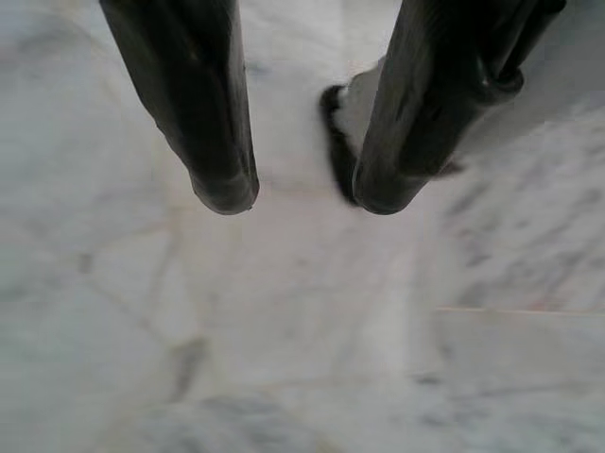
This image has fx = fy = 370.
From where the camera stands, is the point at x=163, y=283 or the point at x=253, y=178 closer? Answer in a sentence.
That's the point at x=253, y=178.

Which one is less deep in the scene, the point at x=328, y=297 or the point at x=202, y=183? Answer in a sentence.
It looks like the point at x=202, y=183 is nearer.

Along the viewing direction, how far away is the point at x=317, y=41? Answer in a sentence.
I'd say 56.6 cm.

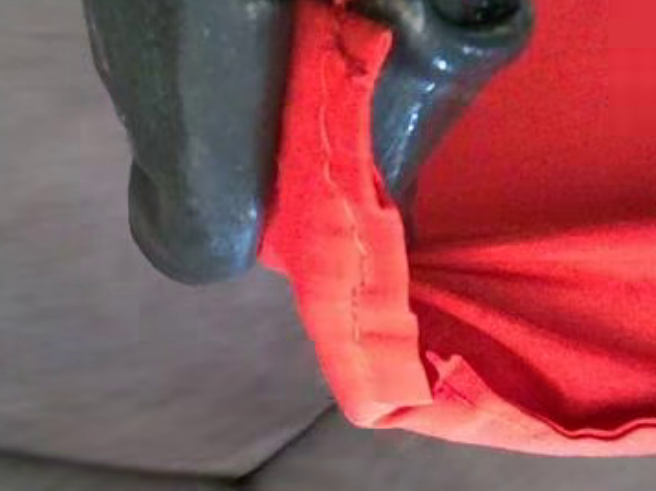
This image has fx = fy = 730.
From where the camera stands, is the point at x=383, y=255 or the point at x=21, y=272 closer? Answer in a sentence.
That's the point at x=383, y=255.

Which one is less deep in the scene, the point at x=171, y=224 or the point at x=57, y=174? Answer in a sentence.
It looks like the point at x=171, y=224 is nearer.

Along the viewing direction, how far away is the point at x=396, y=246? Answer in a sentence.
I'd say 6.6 cm.

